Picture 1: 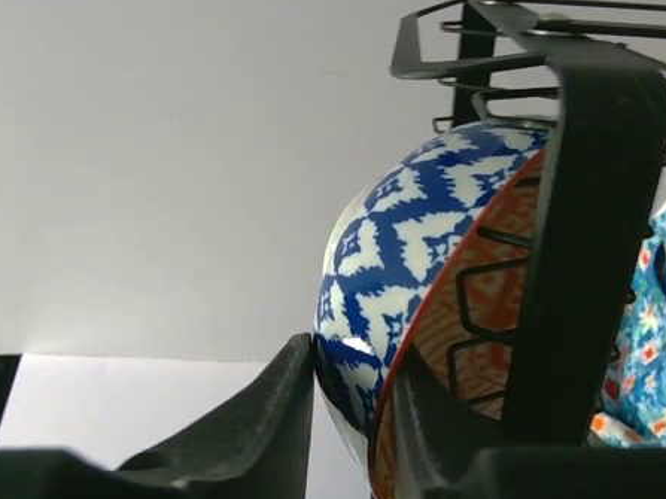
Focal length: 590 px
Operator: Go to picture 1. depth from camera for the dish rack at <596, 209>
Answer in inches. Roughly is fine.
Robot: roughly 4 inches
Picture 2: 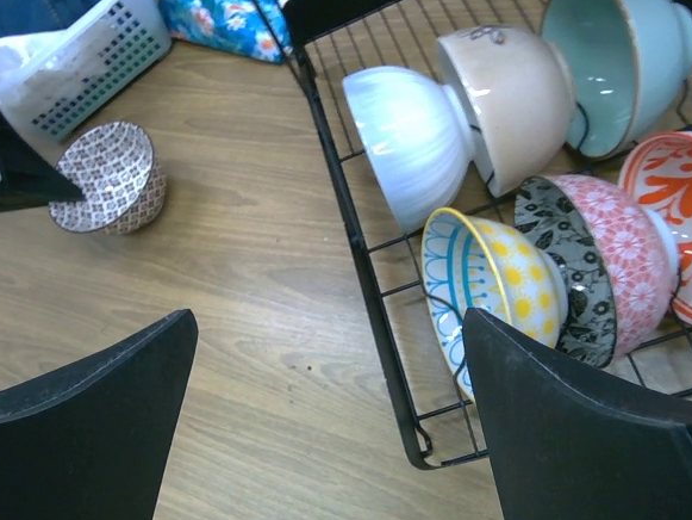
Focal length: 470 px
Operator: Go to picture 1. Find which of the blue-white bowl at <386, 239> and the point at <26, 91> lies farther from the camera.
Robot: the point at <26, 91>
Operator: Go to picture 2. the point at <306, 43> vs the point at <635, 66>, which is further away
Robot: the point at <306, 43>
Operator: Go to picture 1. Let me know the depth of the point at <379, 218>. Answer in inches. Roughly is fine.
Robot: roughly 5 inches
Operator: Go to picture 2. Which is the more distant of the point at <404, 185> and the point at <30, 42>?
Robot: the point at <30, 42>
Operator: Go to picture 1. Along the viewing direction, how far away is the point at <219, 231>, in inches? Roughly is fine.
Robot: roughly 27 inches
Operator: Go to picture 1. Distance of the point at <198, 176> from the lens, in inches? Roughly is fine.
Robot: roughly 24 inches
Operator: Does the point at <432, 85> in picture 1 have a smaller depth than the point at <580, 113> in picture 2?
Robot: no
